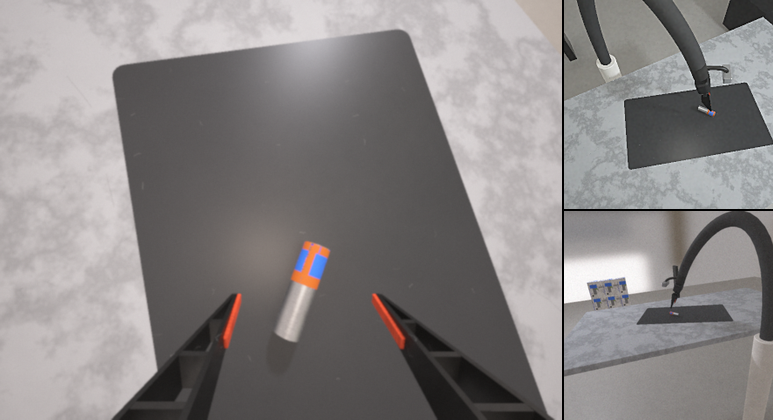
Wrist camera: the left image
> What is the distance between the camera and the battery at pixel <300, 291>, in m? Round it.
0.17 metres.
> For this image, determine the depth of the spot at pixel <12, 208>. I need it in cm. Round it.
18 centimetres.
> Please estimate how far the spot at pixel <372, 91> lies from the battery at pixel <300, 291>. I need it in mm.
198 millimetres.
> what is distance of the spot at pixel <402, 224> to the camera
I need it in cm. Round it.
21 centimetres.
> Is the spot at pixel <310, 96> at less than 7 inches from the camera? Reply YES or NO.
NO.
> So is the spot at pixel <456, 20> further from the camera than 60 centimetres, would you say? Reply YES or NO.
NO.
